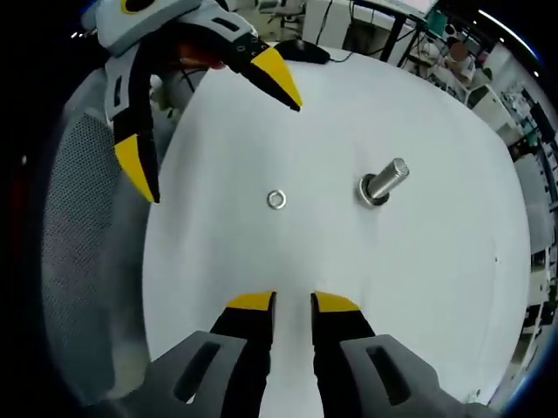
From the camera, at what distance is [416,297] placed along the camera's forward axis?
0.521 ft

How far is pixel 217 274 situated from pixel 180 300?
0.052m

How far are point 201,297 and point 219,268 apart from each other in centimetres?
3.5

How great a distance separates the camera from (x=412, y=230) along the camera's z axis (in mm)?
181

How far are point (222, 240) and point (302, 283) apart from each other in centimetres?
8.5

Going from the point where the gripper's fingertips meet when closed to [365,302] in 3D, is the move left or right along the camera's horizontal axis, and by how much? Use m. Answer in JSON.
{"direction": "right", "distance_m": 0.076}

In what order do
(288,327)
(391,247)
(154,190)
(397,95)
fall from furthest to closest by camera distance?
(397,95) → (391,247) → (288,327) → (154,190)

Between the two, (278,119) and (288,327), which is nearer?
(288,327)

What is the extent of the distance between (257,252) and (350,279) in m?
0.093

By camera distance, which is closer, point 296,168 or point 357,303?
point 357,303

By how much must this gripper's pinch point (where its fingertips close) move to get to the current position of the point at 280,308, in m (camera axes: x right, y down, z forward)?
(-0.009, 0.026, 0.028)

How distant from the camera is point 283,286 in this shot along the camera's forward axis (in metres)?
0.160

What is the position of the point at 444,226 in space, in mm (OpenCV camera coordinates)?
(217, 19, 185)

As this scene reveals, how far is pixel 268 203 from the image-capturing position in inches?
7.09

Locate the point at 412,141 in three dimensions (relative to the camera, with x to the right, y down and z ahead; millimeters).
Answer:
(194, -110, 220)

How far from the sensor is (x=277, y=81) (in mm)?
95

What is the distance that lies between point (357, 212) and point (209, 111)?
0.230 meters

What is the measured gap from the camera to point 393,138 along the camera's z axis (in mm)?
217

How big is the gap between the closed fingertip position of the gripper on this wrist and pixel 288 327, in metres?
0.051

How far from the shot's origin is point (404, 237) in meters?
0.178

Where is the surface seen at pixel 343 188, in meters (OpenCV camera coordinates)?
(0.060, -0.026, 0.189)

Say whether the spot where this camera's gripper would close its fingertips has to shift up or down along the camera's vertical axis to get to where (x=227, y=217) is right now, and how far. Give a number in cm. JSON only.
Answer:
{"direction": "up", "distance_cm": 5.7}

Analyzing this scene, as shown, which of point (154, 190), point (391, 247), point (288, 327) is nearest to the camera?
point (154, 190)

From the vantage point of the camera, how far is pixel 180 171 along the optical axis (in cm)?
18.6

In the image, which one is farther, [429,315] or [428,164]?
[428,164]

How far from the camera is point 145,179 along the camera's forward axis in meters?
0.089

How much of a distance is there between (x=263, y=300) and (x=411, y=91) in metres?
0.464
